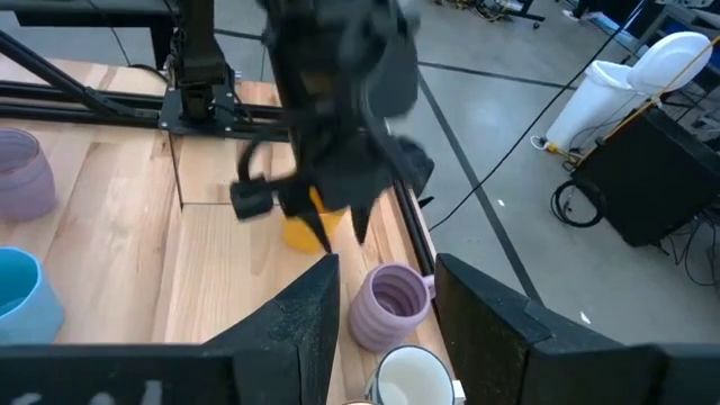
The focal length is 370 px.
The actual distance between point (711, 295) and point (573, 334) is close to 9.2 ft.
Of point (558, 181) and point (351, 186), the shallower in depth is point (351, 186).
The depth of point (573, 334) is 0.2 ft.
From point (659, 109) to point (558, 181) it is 2.1 ft.
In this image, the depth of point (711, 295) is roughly 6.6 ft.
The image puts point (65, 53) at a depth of 5.8 ft.
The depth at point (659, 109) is 6.8 ft.
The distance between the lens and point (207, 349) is 0.1 ft.
